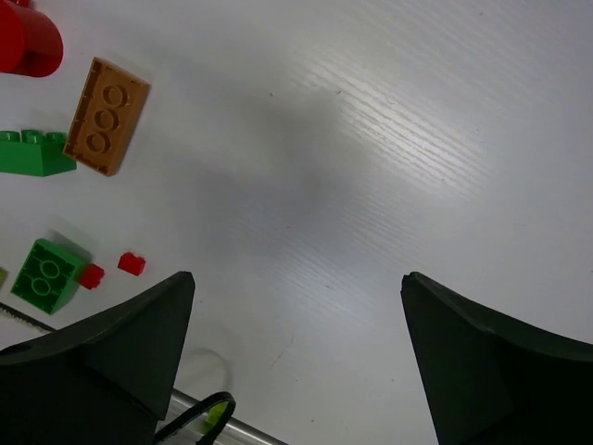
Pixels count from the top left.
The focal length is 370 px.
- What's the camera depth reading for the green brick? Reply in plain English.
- The distance between the lens and the green brick is 0.244 m.
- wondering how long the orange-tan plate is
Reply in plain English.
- The estimate for the length of the orange-tan plate is 0.064 m.
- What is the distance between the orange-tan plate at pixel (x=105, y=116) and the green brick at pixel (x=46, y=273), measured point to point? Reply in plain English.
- A straight line from the orange-tan plate to the green brick would be 0.115 m long.
